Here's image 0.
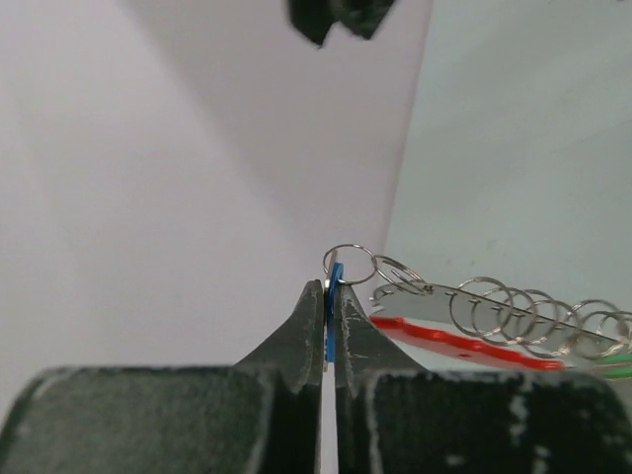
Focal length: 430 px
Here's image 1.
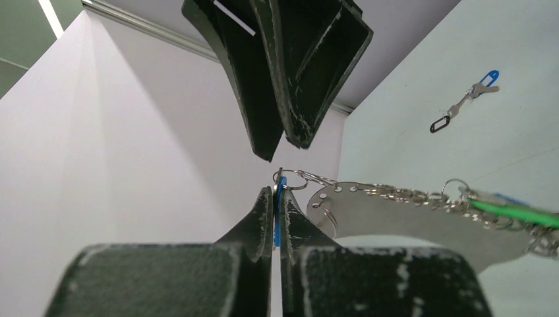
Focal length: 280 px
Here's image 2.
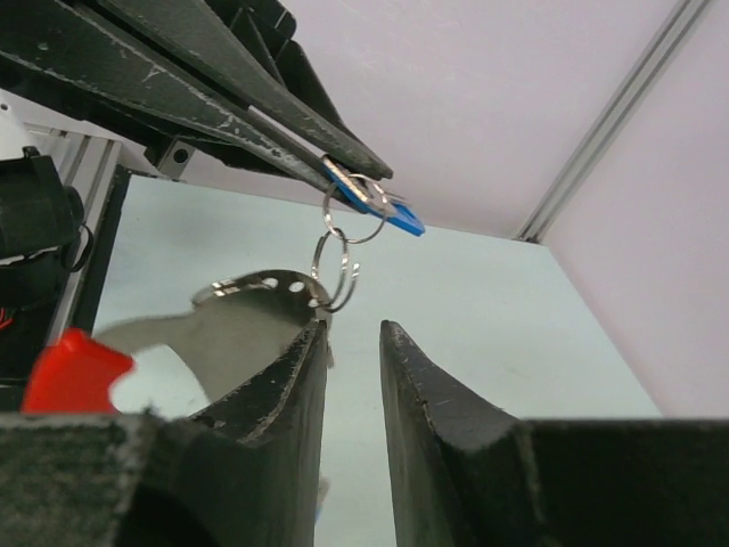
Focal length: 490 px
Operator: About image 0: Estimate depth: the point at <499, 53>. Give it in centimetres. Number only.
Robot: 57.8
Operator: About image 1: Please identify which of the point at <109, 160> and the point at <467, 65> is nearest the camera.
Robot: point at <467, 65>
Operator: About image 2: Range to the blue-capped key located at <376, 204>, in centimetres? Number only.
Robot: 13.9
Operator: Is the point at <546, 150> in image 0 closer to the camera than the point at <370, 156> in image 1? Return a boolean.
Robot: true
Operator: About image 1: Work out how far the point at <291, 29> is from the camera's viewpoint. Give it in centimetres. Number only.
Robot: 16.0
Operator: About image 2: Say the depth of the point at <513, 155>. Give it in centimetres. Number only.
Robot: 82.8
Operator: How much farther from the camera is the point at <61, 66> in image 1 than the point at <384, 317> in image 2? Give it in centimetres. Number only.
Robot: 15.1
